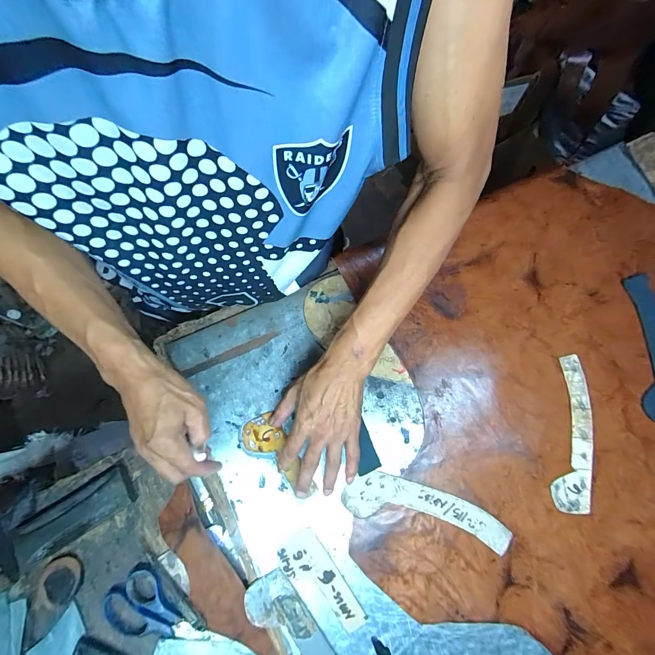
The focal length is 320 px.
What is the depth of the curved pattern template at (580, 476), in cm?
42.4
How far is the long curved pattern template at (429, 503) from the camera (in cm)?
40.4
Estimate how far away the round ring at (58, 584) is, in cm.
40.6
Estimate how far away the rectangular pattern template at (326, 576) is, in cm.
38.8
